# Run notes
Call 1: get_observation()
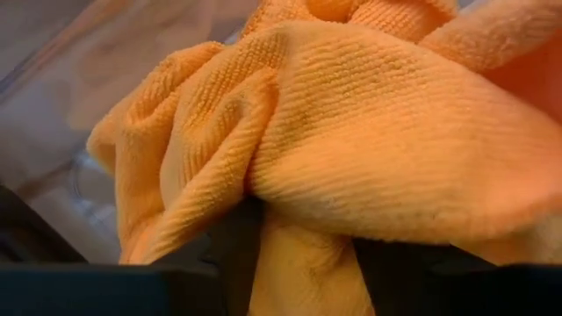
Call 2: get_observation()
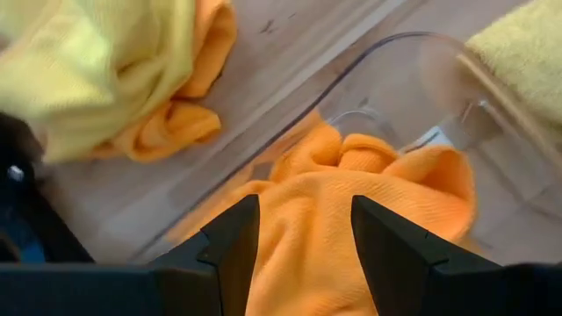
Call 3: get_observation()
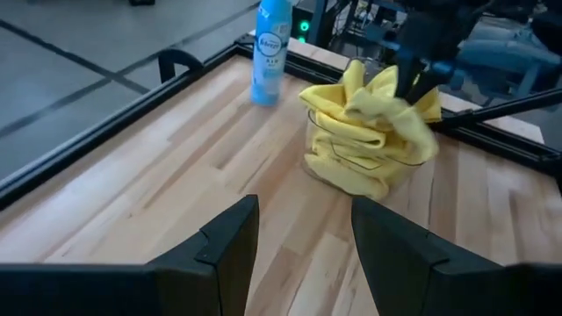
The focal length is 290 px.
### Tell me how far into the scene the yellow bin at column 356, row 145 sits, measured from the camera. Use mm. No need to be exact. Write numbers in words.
Three hundred eighty-nine millimetres

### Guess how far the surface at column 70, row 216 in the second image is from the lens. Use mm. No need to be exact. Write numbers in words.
Two hundred forty-one millimetres

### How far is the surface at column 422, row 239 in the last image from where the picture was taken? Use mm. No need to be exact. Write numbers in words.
Seventy-one millimetres

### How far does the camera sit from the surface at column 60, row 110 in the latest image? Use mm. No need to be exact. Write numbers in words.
One thousand seven hundred fifteen millimetres

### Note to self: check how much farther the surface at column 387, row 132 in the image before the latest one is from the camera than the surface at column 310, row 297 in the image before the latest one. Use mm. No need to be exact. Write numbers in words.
Sixty-four millimetres

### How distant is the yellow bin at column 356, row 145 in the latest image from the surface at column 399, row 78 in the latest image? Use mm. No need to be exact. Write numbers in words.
One hundred four millimetres

